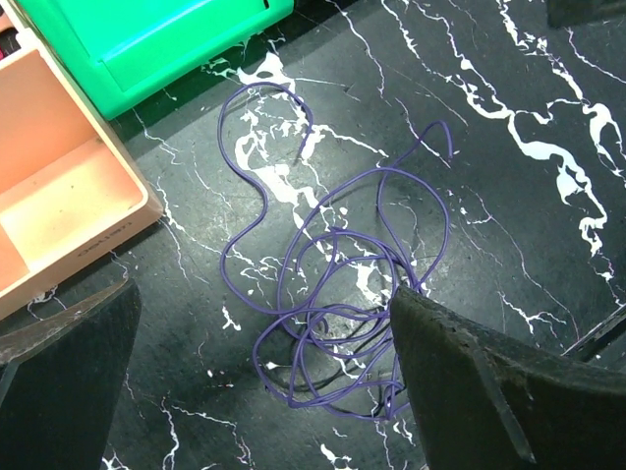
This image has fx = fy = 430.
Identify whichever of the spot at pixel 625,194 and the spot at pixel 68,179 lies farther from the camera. the spot at pixel 625,194
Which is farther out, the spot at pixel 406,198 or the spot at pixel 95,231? the spot at pixel 406,198
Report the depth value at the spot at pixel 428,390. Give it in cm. 11.5 cm
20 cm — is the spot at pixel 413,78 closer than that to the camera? no
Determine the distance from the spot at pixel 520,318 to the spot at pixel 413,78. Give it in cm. 15.9 cm
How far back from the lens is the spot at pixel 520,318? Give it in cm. 26.5 cm
